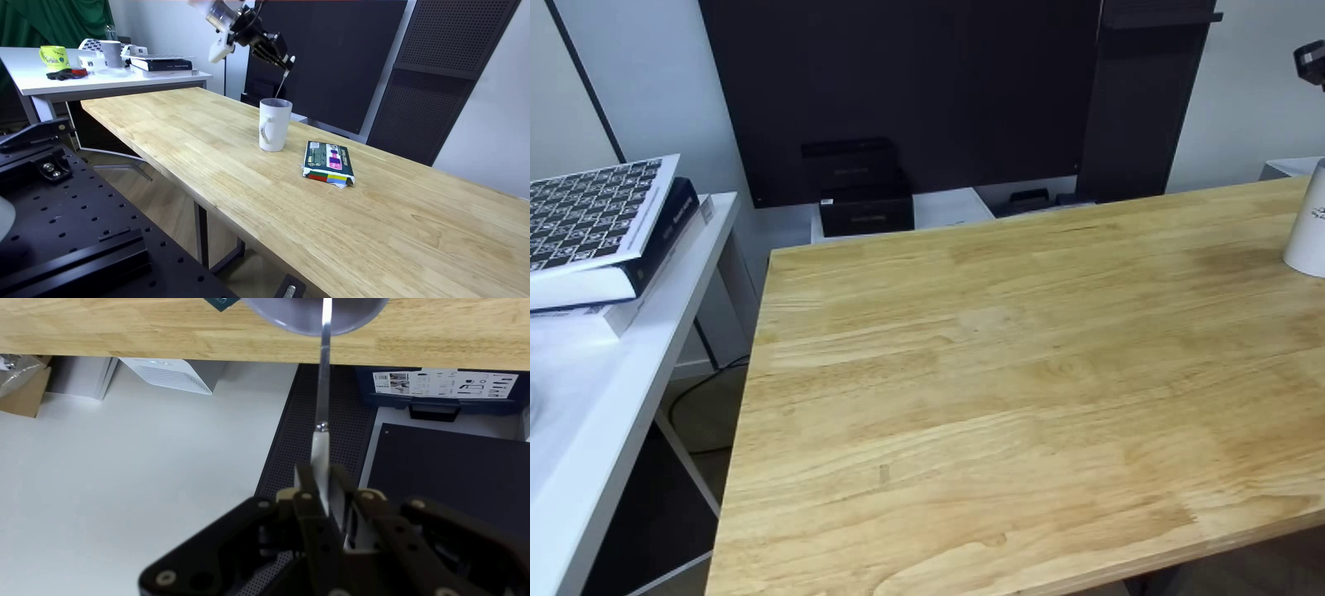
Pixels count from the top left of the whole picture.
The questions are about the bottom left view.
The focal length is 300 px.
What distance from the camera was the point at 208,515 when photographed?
3.713ft

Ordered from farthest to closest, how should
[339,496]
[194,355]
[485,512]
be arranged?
1. [485,512]
2. [194,355]
3. [339,496]

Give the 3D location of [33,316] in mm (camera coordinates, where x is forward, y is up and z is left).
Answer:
(590, 256, 452)

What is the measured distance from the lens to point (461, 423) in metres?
0.826

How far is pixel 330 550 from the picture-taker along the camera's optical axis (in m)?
0.088

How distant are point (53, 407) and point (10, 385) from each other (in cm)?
35.7

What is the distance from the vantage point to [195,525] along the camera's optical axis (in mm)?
1140

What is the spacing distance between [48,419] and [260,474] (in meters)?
1.348

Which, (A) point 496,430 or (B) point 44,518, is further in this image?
(B) point 44,518

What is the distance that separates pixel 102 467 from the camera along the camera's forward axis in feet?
4.666

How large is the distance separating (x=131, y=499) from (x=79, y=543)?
0.320 metres

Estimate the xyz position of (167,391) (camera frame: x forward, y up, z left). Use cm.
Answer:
(139.9, 26.2, 45.9)

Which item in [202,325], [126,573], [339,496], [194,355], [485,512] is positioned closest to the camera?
[339,496]

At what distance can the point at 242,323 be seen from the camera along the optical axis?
0.403m

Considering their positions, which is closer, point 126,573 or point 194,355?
point 194,355

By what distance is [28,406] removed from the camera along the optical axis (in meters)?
1.672

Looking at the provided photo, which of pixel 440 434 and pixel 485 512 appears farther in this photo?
pixel 440 434

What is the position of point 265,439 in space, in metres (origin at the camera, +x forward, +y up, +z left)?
(1.120, 0.035, 0.006)

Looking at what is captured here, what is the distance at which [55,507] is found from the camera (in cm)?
145.6

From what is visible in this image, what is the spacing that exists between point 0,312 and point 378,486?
3.112 ft

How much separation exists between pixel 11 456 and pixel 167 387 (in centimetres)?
107.1

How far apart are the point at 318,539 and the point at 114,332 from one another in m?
0.581

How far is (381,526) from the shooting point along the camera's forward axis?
10.0cm
